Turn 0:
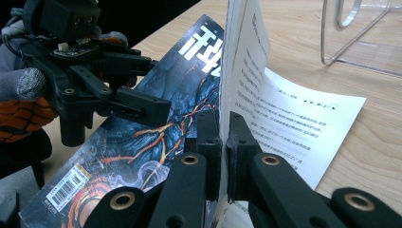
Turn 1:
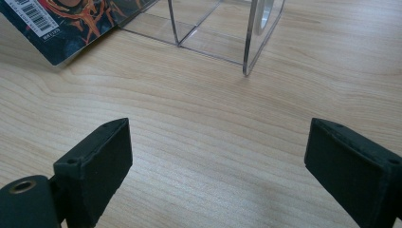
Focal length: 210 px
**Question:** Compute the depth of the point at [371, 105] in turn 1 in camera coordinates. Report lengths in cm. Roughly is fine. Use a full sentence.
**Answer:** The point at [371, 105] in turn 1 sits 16 cm from the camera.

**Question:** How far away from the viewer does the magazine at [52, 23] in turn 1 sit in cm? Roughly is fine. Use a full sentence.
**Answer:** The magazine at [52, 23] in turn 1 has a depth from the camera of 19 cm.

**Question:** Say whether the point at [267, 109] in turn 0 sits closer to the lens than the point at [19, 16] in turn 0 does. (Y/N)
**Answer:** N

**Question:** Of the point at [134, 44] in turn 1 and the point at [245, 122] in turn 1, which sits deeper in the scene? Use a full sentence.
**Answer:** Between the point at [134, 44] in turn 1 and the point at [245, 122] in turn 1, the one lying at greater depth is the point at [134, 44] in turn 1.

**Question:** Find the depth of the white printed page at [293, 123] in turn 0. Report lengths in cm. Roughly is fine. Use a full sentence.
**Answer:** The white printed page at [293, 123] in turn 0 has a depth from the camera of 19 cm.

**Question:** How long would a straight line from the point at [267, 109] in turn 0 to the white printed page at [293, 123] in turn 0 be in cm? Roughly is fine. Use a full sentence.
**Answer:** The Euclidean distance from the point at [267, 109] in turn 0 to the white printed page at [293, 123] in turn 0 measures 3 cm.

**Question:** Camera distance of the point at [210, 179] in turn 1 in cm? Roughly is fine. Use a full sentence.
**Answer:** Seen from the camera, the point at [210, 179] in turn 1 lies at a depth of 14 cm.

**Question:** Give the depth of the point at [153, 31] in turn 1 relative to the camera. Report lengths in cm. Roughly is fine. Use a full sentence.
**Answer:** In camera coordinates, the point at [153, 31] in turn 1 has a depth of 23 cm.

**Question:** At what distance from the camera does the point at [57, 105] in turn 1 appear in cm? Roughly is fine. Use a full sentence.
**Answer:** The point at [57, 105] in turn 1 is at a depth of 18 cm.

